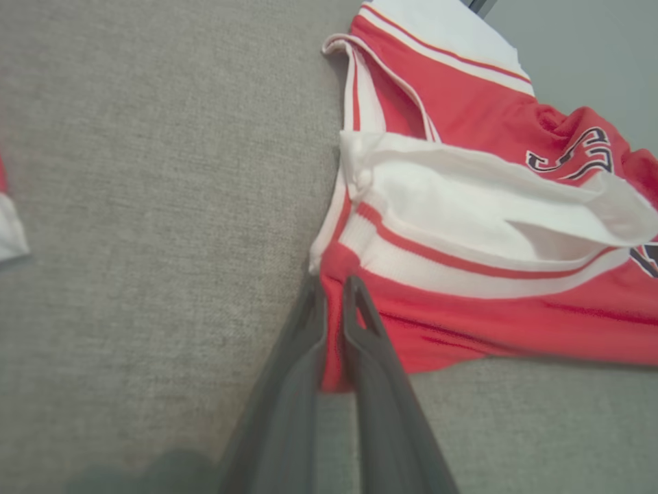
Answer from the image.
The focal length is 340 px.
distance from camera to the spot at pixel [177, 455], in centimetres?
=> Estimated at 8.0 centimetres.
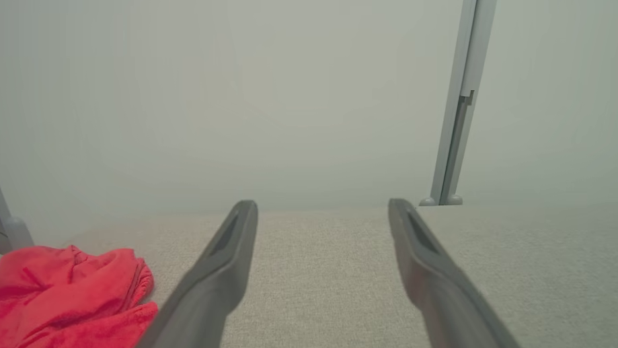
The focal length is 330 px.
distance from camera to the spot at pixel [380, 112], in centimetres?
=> Estimated at 72.5 centimetres.
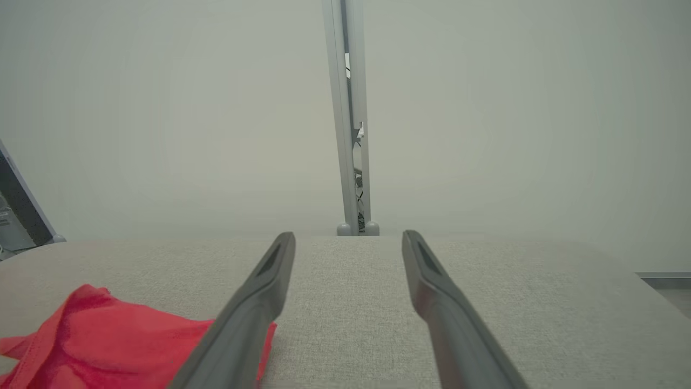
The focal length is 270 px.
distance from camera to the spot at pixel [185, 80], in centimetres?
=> Estimated at 61.0 centimetres.
